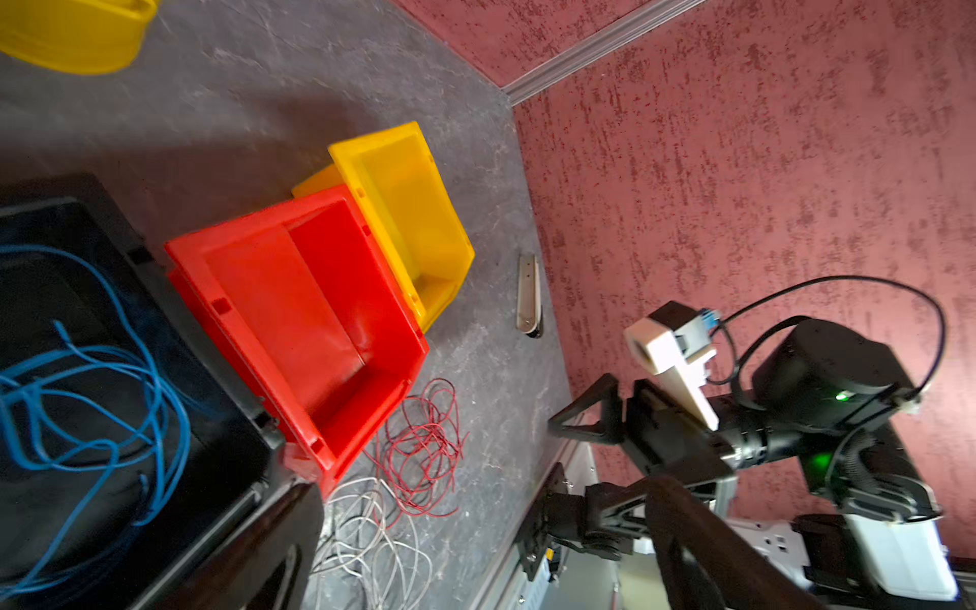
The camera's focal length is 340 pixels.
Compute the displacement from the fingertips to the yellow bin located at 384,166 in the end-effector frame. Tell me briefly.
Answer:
About 105 mm left, 45 mm up and 320 mm forward.
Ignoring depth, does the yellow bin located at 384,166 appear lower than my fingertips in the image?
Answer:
No.
